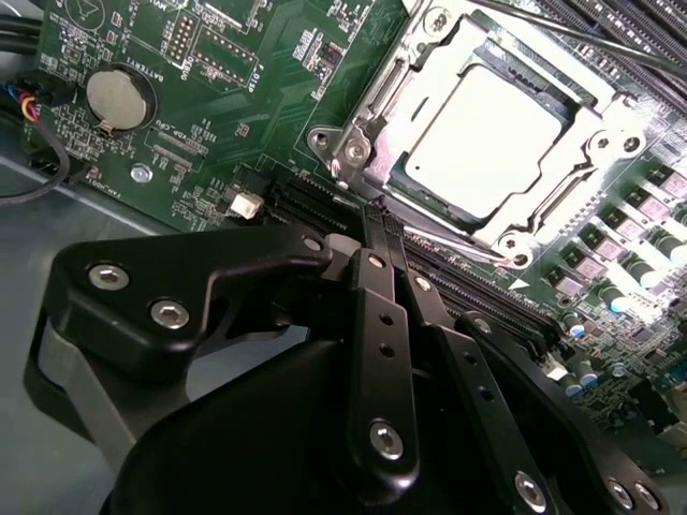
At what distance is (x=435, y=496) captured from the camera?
2.62 inches

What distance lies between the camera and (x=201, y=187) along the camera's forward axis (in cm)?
16.4

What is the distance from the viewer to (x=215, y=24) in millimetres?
135

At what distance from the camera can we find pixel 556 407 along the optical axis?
92mm

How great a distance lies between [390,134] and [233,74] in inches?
2.22

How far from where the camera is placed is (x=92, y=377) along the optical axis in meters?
0.065

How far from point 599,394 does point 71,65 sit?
0.269m

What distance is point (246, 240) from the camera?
10.0 cm

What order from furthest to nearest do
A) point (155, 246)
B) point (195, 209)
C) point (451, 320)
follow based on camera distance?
point (195, 209), point (451, 320), point (155, 246)

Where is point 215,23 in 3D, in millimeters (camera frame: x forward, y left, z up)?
(134, 41, 74)

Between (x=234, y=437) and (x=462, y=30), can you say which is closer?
(x=234, y=437)

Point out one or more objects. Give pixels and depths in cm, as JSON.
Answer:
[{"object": "coin battery", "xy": [121, 97], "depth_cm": 14.1}, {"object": "cpu cover", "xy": [389, 163], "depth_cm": 14.8}]

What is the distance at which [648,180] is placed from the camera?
0.154 metres

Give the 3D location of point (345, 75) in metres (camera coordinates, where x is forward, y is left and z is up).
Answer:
(0.141, -0.001, 0.060)

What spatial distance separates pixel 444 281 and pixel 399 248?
4.9 centimetres

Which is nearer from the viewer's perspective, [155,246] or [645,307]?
[155,246]

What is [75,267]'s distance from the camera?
70mm

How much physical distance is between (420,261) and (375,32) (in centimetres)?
8.6
